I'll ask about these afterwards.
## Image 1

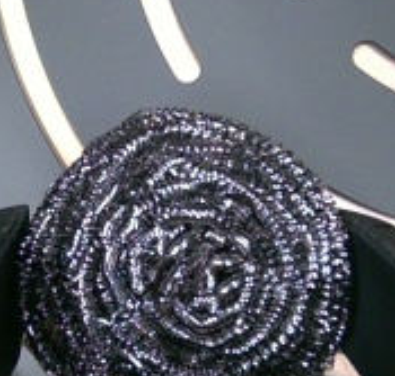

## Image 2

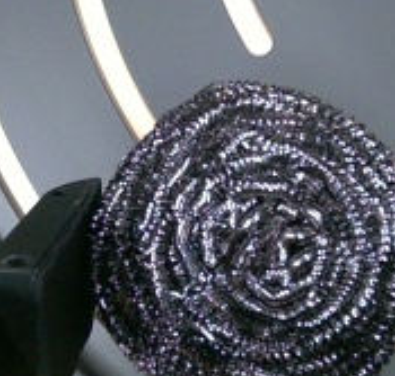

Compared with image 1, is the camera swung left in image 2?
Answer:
Yes
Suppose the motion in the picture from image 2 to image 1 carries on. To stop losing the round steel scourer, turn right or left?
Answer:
Left
